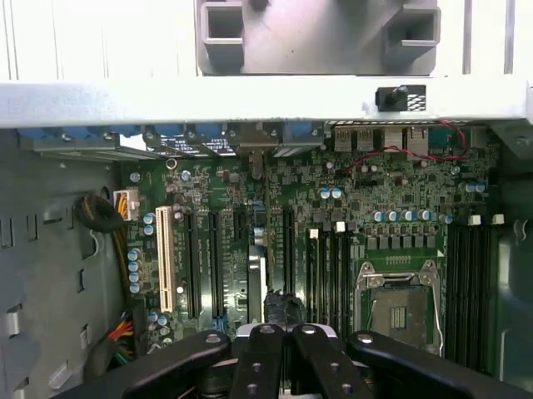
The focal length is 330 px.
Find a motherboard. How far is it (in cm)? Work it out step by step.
Pixel: (341, 224)
Endpoints: (127, 233), (447, 241)
Span in the image = √((447 - 127)² + (241 - 233)²) = 320 px
Physical span ≈ 27.3 cm
Depth = focal length · physical span / span in the image = 330 · 27.3 / 320 = 28.2 cm
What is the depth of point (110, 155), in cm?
20.6
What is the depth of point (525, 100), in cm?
12.7
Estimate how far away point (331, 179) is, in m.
0.28
